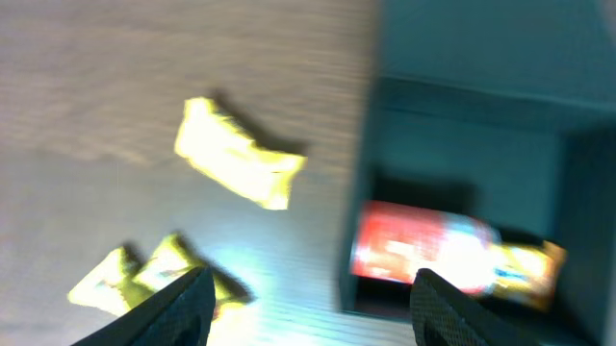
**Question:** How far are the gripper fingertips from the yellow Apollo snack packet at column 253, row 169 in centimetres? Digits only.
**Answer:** 19.8

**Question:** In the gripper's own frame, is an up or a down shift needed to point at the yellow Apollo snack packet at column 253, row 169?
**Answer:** down

